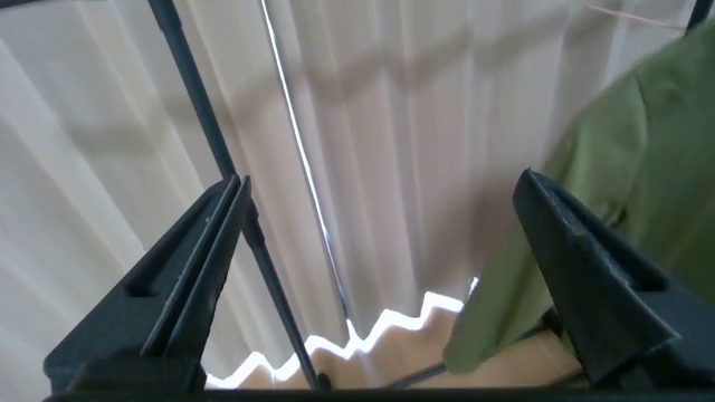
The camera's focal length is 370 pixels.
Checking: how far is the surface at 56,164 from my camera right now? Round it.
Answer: 23 in
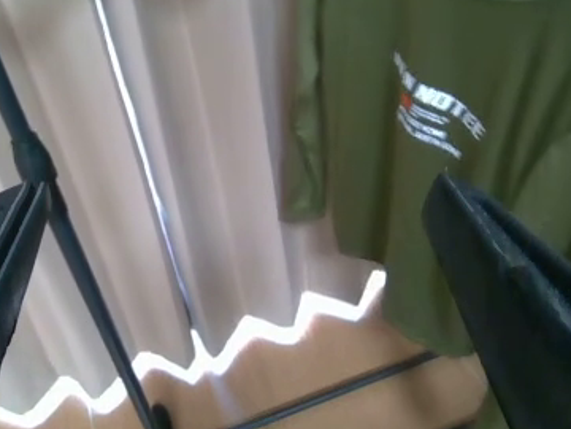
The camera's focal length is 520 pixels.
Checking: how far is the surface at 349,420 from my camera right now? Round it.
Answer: 42 in
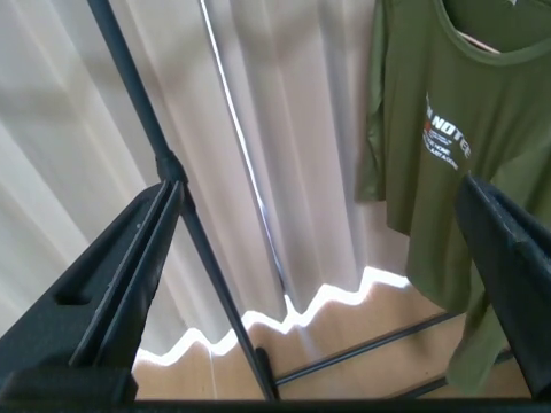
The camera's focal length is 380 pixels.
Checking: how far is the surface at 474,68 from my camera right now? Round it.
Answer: 16 in
